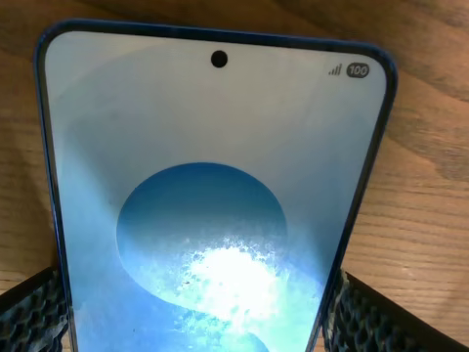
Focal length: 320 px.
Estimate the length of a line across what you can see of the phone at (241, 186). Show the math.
Real span: about 7.4 cm
Edges: (49, 184), (363, 188)
Span in the image = sqrt((363 - 49)^2 + (188 - 184)^2) = 314 px
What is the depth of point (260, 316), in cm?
8.8
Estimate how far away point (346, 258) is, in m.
0.110
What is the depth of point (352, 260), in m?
0.111
